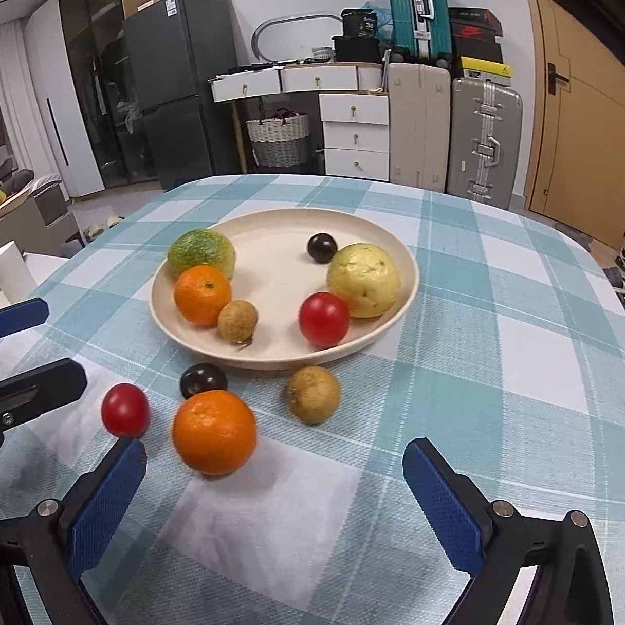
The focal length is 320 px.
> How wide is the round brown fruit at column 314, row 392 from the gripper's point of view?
about 27 mm
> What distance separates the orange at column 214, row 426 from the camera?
about 136 mm
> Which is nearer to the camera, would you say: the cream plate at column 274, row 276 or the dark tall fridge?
the cream plate
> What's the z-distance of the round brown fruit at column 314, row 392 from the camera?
about 149 mm
